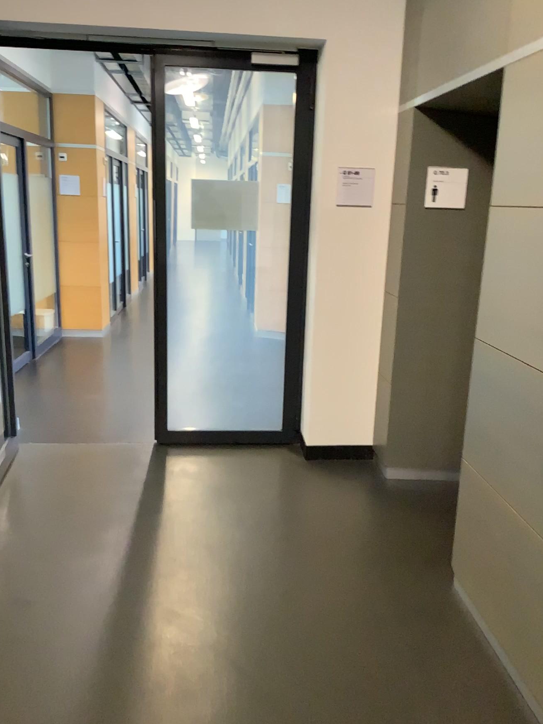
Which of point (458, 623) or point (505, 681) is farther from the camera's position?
point (458, 623)

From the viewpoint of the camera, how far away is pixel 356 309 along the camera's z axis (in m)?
3.96

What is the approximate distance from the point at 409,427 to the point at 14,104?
121 inches

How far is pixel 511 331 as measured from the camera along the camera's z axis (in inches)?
88.7

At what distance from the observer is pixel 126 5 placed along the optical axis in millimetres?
3522

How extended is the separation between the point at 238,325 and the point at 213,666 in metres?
2.35

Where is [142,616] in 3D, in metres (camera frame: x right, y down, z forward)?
(-0.50, 0.98, 2.56)

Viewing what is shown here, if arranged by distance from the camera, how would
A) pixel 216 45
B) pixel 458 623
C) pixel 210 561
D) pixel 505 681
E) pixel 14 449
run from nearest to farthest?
pixel 505 681, pixel 458 623, pixel 210 561, pixel 216 45, pixel 14 449

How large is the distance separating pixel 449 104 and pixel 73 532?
2.79 metres

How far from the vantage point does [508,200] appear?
7.14 feet

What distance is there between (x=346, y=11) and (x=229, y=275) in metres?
1.64

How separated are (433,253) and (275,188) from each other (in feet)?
3.54

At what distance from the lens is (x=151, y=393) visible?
14.3 ft

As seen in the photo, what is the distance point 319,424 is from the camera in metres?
4.21

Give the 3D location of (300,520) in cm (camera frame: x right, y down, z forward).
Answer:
(15, 81, 338)

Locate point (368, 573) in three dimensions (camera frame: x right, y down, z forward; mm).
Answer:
(426, 927, 2908)

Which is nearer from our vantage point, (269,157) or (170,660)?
(170,660)

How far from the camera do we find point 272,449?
14.2 feet

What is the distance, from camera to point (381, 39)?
365 cm

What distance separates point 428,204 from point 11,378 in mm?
3157

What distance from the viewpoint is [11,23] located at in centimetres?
347

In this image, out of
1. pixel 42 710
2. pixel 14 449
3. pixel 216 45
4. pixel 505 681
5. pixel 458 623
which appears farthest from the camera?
pixel 14 449

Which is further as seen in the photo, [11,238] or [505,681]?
[11,238]
